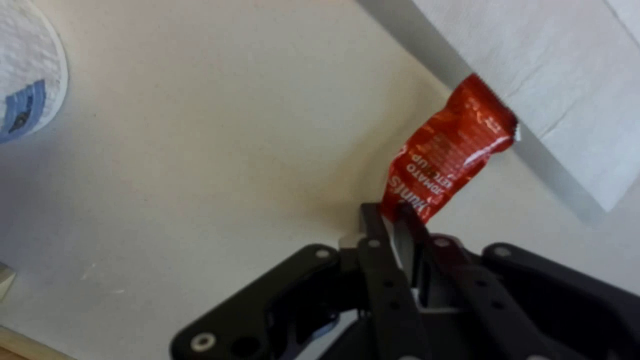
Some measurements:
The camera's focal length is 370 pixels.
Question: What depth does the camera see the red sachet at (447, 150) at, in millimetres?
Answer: About 147 millimetres.

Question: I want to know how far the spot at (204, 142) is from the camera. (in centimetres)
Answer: It's roughly 16 centimetres from the lens.

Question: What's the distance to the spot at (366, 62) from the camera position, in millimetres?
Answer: It's about 153 millimetres away.

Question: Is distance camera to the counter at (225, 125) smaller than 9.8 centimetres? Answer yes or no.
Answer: no

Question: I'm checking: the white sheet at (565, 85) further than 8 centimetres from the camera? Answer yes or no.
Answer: yes

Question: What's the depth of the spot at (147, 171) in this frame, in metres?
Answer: Somewhere near 0.16 metres.

